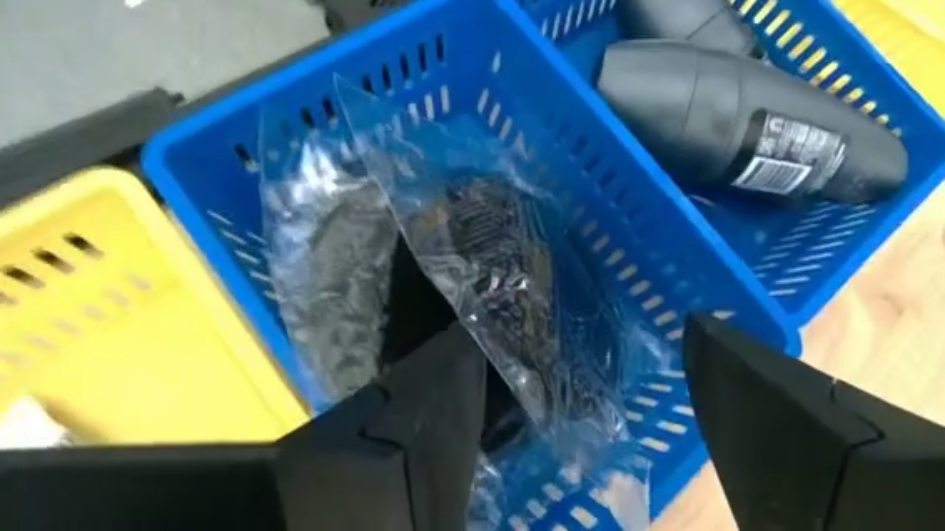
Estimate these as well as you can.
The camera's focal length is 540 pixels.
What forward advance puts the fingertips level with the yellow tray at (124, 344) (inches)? 1.9in
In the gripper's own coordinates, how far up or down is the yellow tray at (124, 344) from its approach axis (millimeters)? 33mm down
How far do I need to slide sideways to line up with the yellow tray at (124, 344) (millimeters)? 137mm to the left
